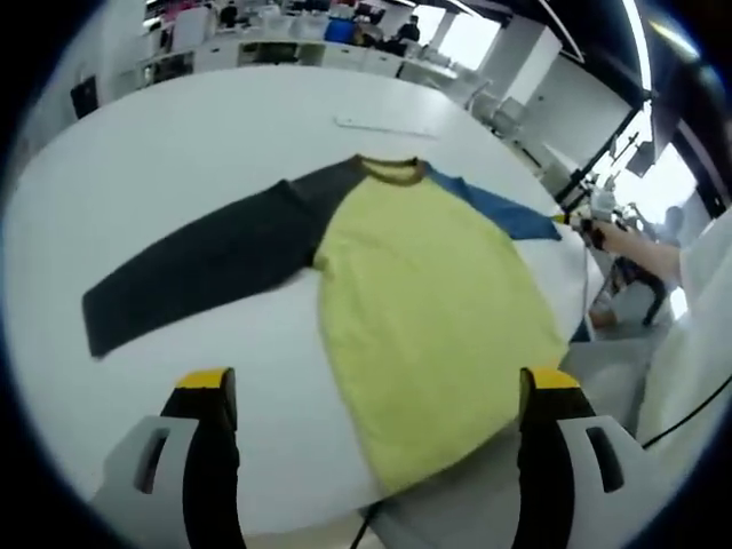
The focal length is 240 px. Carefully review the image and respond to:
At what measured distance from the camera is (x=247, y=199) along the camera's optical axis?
27.1 cm

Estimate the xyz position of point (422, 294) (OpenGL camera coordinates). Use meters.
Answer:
(0.054, -0.031, -0.277)

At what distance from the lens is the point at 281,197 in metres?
0.290

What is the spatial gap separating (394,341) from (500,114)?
3.866 metres

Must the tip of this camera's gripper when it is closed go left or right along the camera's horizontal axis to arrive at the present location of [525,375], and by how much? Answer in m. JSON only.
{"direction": "right", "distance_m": 0.070}

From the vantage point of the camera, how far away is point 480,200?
44.6 cm

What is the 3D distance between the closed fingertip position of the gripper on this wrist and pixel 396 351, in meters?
0.113

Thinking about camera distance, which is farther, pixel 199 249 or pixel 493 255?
pixel 493 255

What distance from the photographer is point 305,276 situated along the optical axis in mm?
246

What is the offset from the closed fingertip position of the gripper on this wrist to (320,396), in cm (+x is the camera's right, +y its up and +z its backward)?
(-4.5, -6.2, -6.3)

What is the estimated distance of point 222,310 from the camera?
0.644ft

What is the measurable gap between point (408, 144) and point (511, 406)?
1.711 feet

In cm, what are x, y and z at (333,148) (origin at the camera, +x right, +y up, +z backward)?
(-7.5, 21.1, -38.8)

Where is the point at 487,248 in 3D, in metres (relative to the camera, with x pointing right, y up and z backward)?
(0.182, 0.031, -0.365)

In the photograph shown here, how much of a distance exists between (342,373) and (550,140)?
209.72 inches

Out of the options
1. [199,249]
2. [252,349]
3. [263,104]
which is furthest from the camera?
[263,104]

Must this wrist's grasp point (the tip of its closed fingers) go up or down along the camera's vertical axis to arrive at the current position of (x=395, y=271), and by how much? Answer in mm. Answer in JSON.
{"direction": "up", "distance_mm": 46}

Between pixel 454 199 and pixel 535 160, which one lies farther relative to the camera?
pixel 535 160

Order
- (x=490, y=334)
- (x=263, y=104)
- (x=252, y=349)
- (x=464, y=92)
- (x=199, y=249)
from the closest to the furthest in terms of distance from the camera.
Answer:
(x=252, y=349)
(x=199, y=249)
(x=490, y=334)
(x=263, y=104)
(x=464, y=92)

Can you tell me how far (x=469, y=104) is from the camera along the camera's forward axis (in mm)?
1980

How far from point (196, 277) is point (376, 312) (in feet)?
0.641

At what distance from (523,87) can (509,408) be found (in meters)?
4.751

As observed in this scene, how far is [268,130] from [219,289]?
1.070ft

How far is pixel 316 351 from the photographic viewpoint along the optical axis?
0.682ft

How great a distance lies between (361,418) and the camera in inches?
7.30

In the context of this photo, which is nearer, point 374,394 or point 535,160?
point 374,394

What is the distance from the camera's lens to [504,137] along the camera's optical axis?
2.797m
